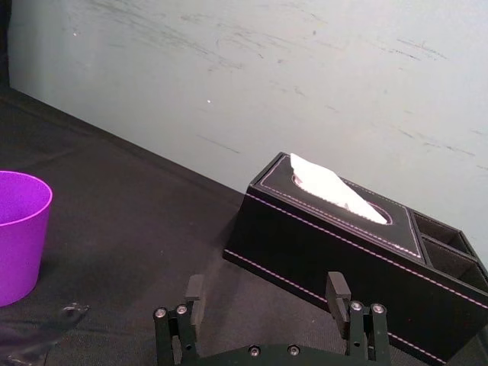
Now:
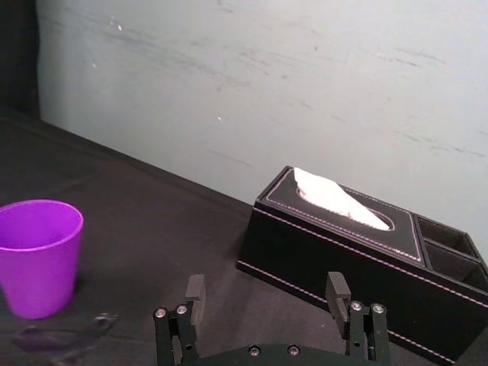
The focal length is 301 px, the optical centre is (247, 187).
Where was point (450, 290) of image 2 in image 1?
[449, 290]
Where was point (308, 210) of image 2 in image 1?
[304, 198]
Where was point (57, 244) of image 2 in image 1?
[19, 222]
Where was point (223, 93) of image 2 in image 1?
[215, 74]
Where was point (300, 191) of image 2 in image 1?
[296, 178]
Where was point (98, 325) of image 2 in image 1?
[67, 317]
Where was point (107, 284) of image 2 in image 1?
[80, 270]
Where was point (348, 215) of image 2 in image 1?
[346, 206]
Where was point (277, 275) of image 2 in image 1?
[267, 267]
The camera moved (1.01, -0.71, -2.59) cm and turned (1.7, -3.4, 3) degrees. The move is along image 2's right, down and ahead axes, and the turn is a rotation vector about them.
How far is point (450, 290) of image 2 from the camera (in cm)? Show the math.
In image 1: (449, 290)
Lens distortion: small
Without the rotation = (449, 290) rotated by (-1.7, 3.4, -3) degrees = (484, 293)
Parallax in x = 484 - 450 = 34 px
Pixels from centre = 484 - 247 = 237 px
Depth = (focal length × move right - pixels from centre × move ahead) / parallax = (301 × 1.01 - 237 × (-2.59)) / 34 = (304.01 - (-613.83)) / 34 = 917.84 / 34 = 27.0 cm
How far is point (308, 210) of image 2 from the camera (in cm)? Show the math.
In image 1: (304, 198)
Lens distortion: small
Without the rotation = (304, 198) rotated by (-1.7, 3.4, -3) degrees = (324, 204)
Parallax in x = 324 - 308 = 16 px
Pixels from centre = 324 - 247 = 77 px
Depth = (focal length × move right - pixels from centre × move ahead) / parallax = (301 × 1.01 - 77 × (-2.59)) / 16 = (304.01 - (-199.43)) / 16 = 503.44 / 16 = 31.5 cm
